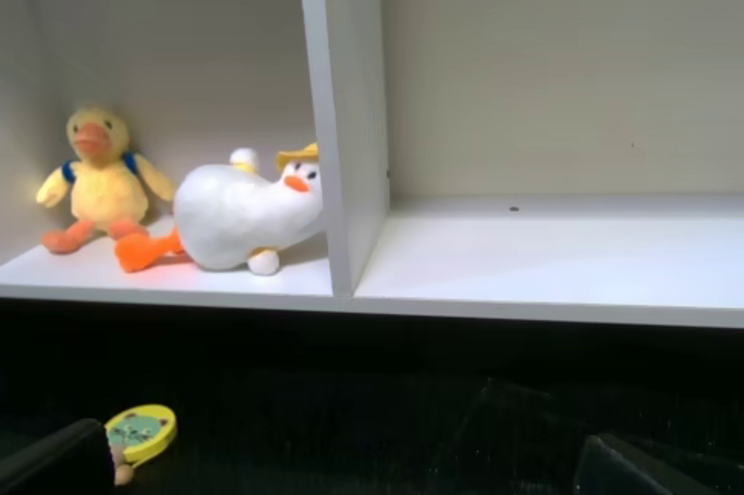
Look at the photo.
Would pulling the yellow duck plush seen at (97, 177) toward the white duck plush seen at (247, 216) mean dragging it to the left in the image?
no

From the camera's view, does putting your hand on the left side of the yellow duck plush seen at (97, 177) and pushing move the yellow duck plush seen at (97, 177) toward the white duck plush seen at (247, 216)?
yes

